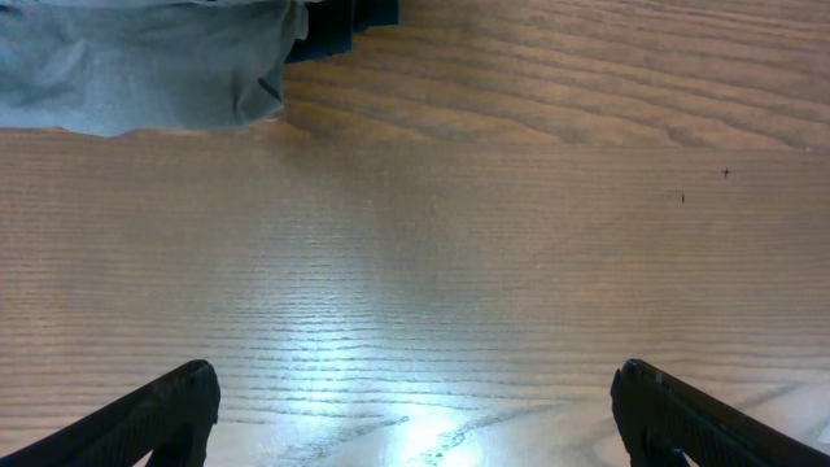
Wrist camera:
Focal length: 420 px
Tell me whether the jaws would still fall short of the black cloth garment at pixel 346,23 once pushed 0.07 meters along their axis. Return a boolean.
true
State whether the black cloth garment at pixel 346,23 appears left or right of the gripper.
Left, no doubt.
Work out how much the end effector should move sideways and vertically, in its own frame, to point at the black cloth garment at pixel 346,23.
Move the gripper 0.032 meters to the left and 0.074 meters up.
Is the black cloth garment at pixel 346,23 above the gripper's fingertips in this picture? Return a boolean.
True.
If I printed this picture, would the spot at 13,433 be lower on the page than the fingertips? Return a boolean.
True.
